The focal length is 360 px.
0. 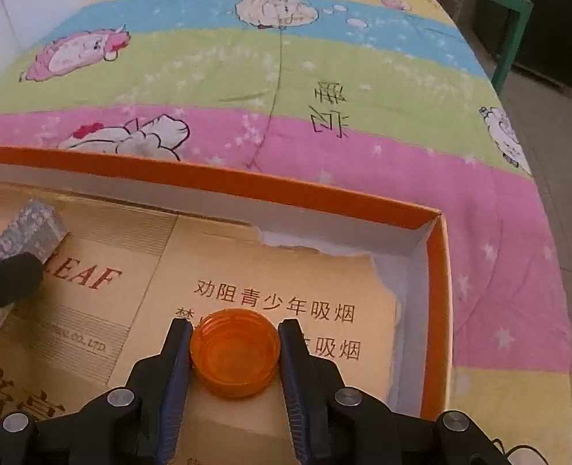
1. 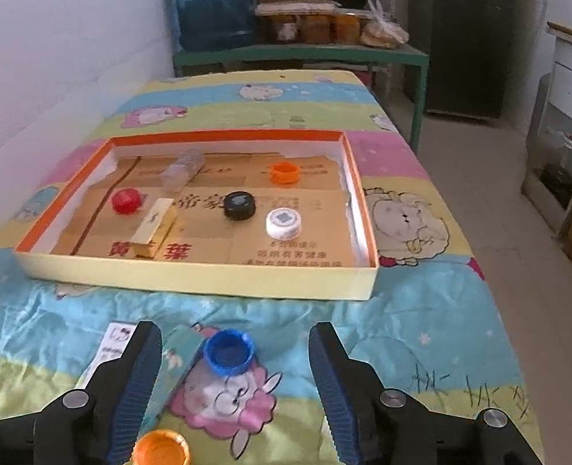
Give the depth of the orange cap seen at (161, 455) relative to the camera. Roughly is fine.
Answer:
160 millimetres.
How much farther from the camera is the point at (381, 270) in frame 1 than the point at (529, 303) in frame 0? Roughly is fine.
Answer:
133 millimetres.
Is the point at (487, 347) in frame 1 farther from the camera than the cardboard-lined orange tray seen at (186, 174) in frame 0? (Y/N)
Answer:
Y.
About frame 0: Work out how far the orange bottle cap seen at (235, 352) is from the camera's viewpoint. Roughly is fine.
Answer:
117 millimetres.
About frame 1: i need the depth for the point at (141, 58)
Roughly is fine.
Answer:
747 millimetres.
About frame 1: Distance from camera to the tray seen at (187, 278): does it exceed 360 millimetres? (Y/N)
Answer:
N.
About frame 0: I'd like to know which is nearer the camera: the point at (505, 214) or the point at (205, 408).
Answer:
The point at (205, 408).
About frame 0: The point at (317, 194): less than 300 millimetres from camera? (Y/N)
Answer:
Y.
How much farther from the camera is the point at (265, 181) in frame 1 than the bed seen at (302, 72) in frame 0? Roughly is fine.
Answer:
130 millimetres.
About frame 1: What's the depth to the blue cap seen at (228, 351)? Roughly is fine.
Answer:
218 millimetres.
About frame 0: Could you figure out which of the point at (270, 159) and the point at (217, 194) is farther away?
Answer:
The point at (270, 159).
